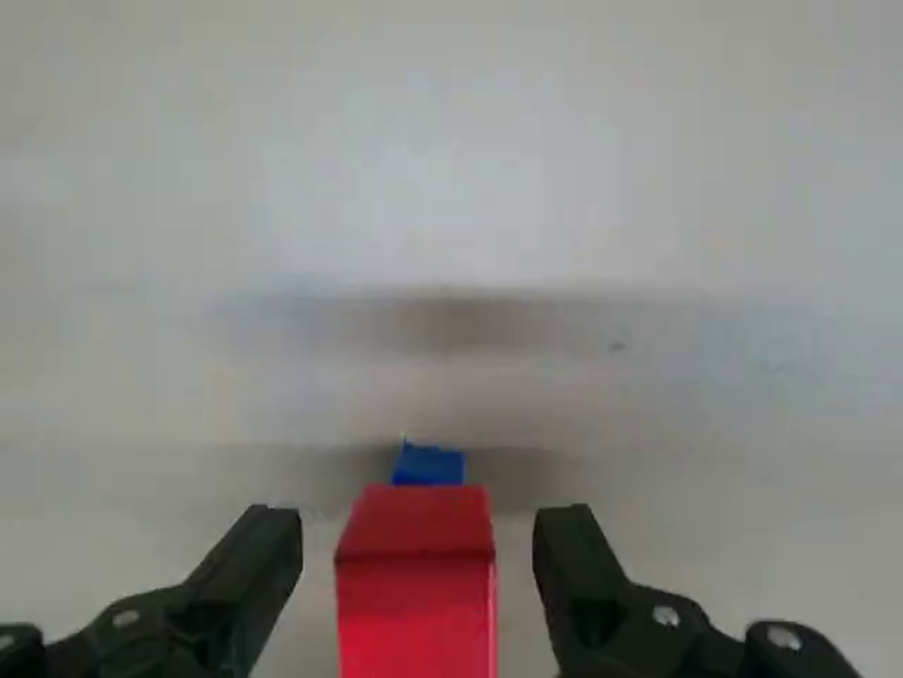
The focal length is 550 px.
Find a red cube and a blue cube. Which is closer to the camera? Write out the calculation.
Red cube: pixel (416, 579), depth ≈ 15.9 cm
Blue cube: pixel (426, 464), depth ≈ 25.4 cm
Compare the depths: 15.9 < 25.4
Answer: red cube
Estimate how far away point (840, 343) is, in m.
0.258
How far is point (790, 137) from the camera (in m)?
0.245
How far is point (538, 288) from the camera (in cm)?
25.5
